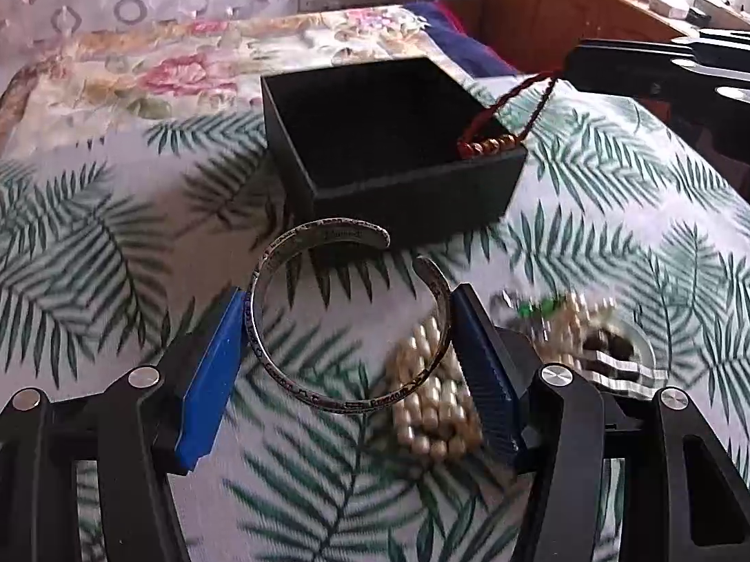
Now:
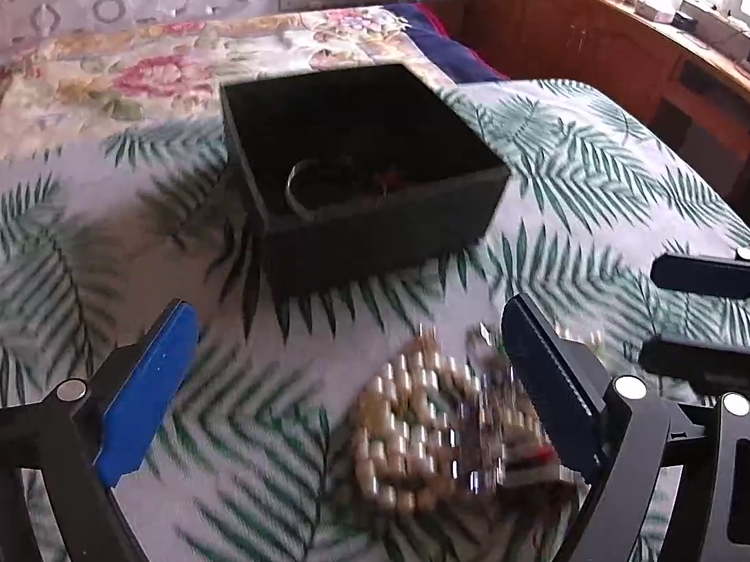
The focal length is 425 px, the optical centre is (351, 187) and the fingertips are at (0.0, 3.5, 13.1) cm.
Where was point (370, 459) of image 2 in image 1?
[406, 409]
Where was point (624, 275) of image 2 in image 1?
[635, 251]
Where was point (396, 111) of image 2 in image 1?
[420, 100]
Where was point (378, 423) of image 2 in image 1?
[412, 377]
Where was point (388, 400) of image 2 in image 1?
[422, 356]
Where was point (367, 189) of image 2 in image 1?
[400, 166]
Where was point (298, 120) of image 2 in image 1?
[332, 107]
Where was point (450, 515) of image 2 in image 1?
[479, 462]
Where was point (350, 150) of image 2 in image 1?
[381, 134]
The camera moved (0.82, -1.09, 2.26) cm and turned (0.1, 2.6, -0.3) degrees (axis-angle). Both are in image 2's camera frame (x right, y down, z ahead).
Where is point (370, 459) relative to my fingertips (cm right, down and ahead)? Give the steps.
Match in image 1: (406, 409)
Lens distortion: too large to triangulate
Depth by eye ~ 13.8 cm
Right of the camera ~ 0.7 cm
Down from the camera ~ 10.4 cm
From the fingertips = (right, down, depth) - fingertips = (0.7, 10.4, 13.8) - (0.0, 3.5, 13.1) = (0.7, 6.9, 0.7) cm
Between the fingers? no
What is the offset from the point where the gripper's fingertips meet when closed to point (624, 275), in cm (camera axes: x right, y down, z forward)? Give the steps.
Match in image 1: (635, 251)
Lens distortion: too large to triangulate
Depth by eye ~ 22.5 cm
Right of the camera ~ 17.4 cm
Down from the camera ~ 5.6 cm
From the fingertips = (right, down, depth) - fingertips = (17.4, 5.6, 22.5) - (0.0, 3.5, 13.1) = (17.4, 2.1, 9.4) cm
Between the fingers? no
